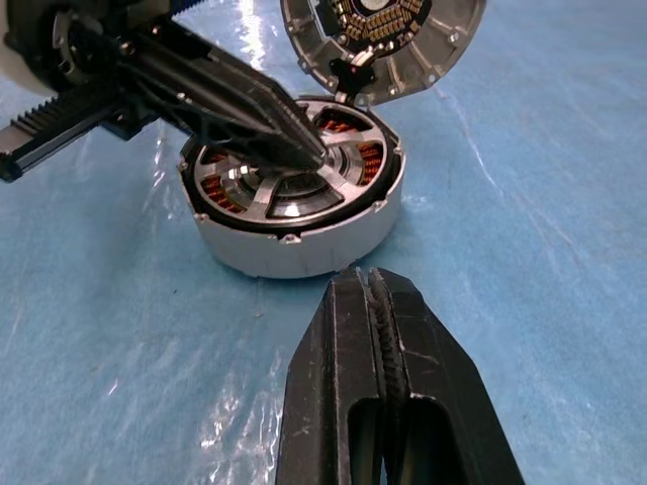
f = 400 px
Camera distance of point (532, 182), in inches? roughly 7.7in
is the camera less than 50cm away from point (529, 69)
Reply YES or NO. YES
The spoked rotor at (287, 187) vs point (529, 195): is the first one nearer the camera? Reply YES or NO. YES
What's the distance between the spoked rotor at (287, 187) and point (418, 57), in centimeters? roughly 8.3cm
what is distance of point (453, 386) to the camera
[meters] roughly 0.061m
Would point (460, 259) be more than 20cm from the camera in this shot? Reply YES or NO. NO
